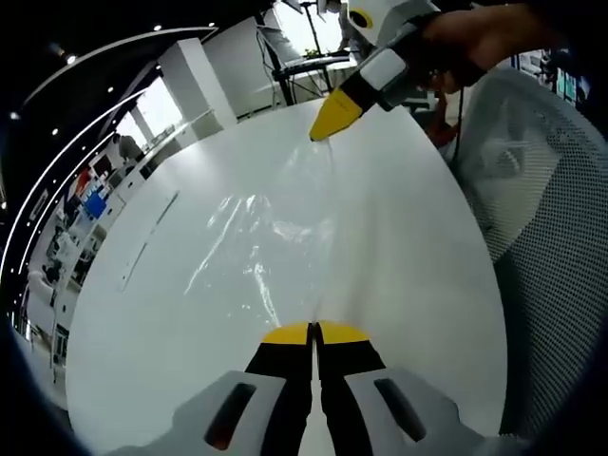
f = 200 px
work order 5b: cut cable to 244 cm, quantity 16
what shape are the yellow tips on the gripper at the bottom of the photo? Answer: together they look like a half circle, rounded along the top.
In terms of distance to the camera, which is greater: the point at <275, 143> or the point at <394, 247>? Answer: The point at <275, 143>
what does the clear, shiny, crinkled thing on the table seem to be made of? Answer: thin clear plastic
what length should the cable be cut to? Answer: 244 cm
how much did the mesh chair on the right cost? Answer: i can't tell its price from a photo.
Please identify which of the spot at <261, 237> and the white table at <399, 285> is nearest the camera. Answer: The white table
